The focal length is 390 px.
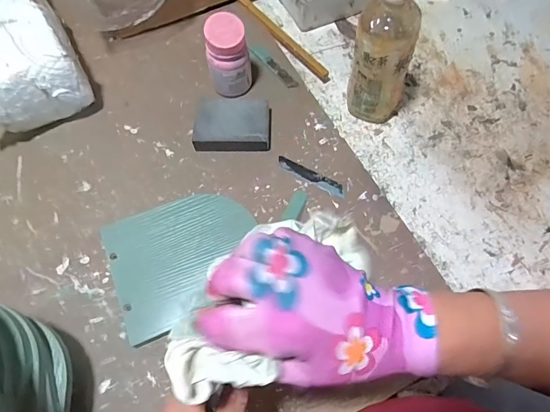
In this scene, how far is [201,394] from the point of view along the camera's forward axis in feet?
0.748

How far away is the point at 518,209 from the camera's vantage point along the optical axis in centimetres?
49.4

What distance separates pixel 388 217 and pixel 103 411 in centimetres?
38.1

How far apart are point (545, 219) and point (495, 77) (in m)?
0.241

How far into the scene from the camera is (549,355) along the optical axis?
0.759 ft

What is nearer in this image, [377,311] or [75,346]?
[377,311]

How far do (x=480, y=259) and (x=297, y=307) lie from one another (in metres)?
0.353

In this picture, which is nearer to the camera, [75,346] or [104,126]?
[75,346]

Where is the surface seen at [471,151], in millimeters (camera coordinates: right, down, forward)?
(276, -77, 530)

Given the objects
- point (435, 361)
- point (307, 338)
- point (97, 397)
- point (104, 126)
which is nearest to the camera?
point (307, 338)

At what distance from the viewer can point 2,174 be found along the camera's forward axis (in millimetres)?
517

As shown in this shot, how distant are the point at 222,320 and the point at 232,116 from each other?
352mm

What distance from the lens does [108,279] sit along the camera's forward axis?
459mm

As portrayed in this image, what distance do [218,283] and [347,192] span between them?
1.005 feet

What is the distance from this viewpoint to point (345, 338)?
21.9 cm

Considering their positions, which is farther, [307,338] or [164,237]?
[164,237]

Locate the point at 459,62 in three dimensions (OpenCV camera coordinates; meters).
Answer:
(0.295, -0.229, 0.604)

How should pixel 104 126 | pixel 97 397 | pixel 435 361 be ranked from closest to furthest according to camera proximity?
1. pixel 435 361
2. pixel 97 397
3. pixel 104 126

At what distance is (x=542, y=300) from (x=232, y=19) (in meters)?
0.437

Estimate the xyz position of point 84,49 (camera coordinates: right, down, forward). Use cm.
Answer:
(-28.7, -23.7, 60.1)

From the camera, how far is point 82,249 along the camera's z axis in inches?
18.79

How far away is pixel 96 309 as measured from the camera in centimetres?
44.8

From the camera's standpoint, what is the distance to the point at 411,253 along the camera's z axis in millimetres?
460
